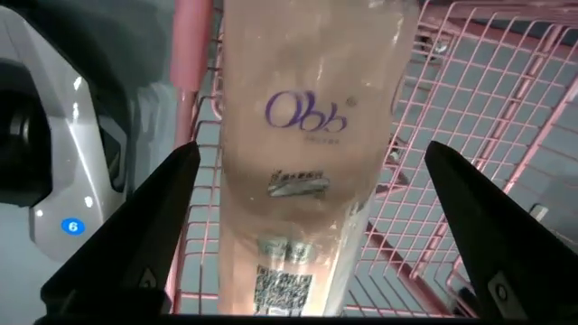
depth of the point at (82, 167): 61.8 centimeters
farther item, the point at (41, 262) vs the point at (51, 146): the point at (41, 262)
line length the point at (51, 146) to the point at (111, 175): 12.4 centimeters
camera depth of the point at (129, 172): 88.5 centimeters
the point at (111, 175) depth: 66.7 centimeters
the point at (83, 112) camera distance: 57.7 centimeters
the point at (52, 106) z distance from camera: 55.5 centimeters
